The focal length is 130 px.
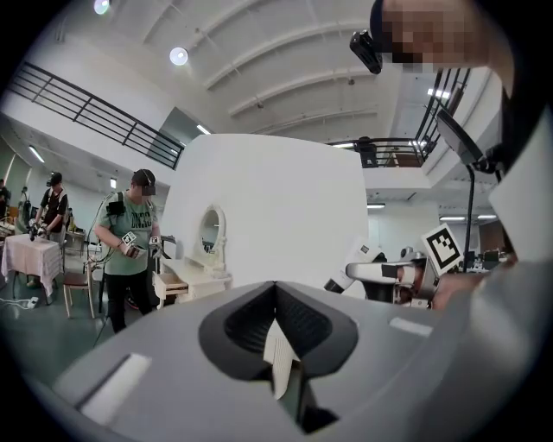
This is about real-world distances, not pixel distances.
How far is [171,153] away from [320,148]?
4111 mm

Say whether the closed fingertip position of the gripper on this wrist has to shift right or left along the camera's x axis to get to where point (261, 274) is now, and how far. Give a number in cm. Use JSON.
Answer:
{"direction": "left", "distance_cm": 15.3}

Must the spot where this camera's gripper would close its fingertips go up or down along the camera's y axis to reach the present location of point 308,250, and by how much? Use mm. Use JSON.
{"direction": "down", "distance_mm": 198}

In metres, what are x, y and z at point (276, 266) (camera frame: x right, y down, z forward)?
(-0.003, 0.417, 1.158)

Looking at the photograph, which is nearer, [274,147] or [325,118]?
[274,147]

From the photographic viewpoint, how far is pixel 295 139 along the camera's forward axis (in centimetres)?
138.8

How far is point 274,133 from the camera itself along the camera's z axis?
5.257 m

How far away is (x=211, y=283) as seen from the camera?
1106 millimetres

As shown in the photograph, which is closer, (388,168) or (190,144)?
(388,168)

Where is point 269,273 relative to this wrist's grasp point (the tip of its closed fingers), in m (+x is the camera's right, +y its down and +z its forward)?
(-0.076, 0.437, 1.061)

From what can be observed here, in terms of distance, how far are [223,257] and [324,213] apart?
1.193 metres

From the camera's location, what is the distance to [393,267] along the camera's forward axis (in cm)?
14.4

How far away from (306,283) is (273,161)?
133.9 centimetres

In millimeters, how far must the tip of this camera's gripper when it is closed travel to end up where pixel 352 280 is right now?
151

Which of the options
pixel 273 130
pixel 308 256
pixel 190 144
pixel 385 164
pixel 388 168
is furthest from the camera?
pixel 273 130

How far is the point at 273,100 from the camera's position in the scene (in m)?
3.885

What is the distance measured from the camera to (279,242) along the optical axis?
3.930ft

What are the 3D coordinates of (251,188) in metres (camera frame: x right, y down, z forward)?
(-0.290, -0.384, 1.499)

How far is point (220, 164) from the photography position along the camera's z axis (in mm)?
1938

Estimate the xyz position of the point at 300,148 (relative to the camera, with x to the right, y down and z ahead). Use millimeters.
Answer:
(266, -818, 1335)

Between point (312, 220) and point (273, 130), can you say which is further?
point (273, 130)

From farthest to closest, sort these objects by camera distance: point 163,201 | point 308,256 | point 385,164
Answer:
point 163,201 → point 385,164 → point 308,256

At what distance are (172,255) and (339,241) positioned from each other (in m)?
2.356

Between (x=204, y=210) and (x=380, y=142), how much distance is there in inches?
172.42

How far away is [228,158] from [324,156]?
1.458m

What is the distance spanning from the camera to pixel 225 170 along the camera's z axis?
1.821 m

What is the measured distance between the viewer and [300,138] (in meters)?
5.427
